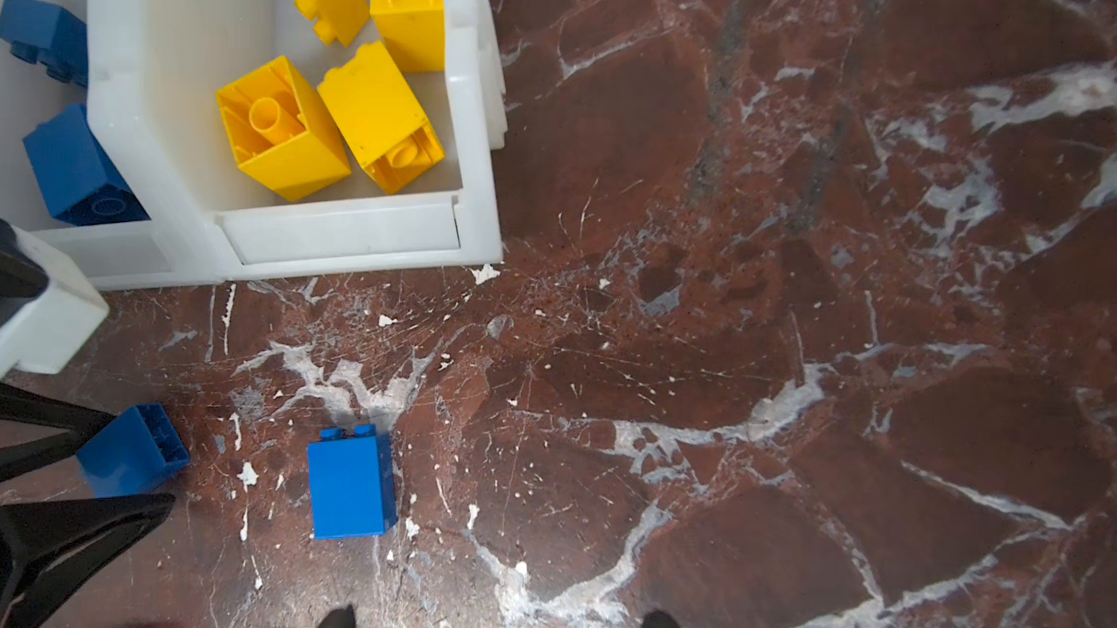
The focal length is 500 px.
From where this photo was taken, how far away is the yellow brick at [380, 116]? Around 19.5 cm
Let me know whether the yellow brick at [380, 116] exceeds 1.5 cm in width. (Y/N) Y
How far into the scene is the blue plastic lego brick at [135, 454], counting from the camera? Around 22.8 cm
